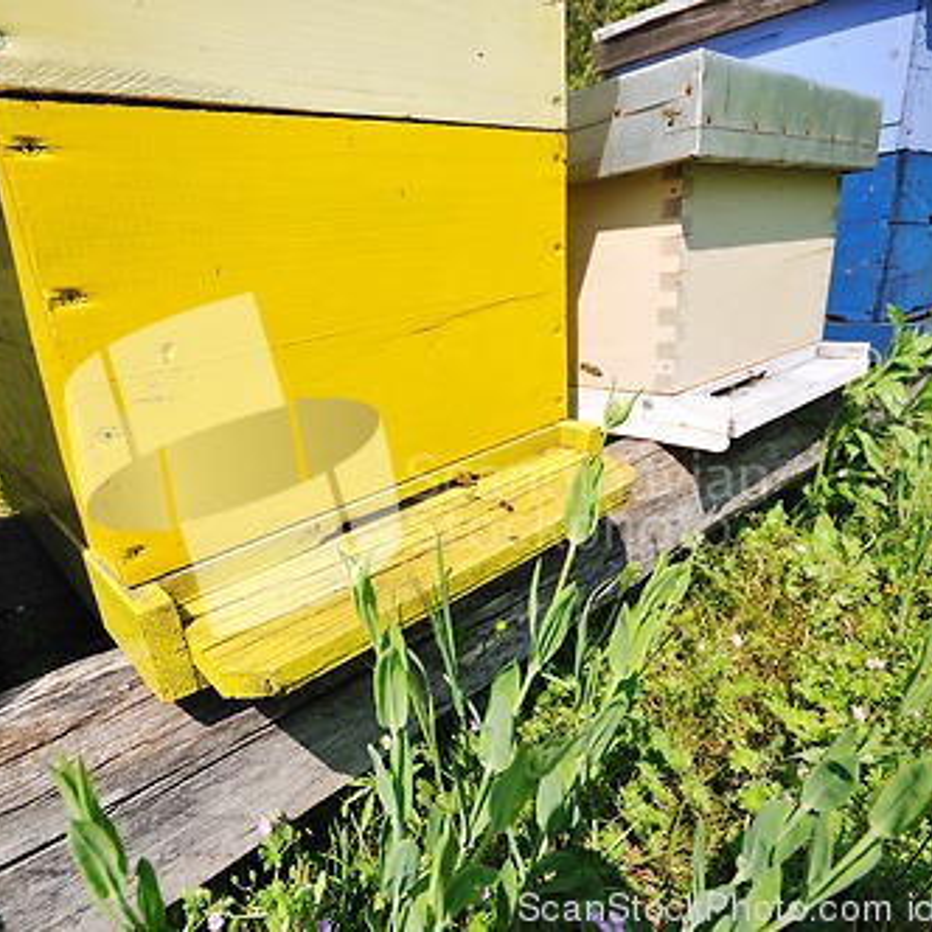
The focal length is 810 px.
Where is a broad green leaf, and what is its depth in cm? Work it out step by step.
Location: (501, 722)
Opposite edges: (492, 770), (509, 666)
Apparent size = √((509 − 492)² + (770 − 666)²) = 105 px
Actual size ≈ 6.0 cm
Depth = focal length × actual size ÷ apparent size = 810 × 6.0 ÷ 105 = 46.3 cm
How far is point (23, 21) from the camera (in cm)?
50.0
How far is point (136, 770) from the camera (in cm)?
63.1
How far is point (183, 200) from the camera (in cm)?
57.4
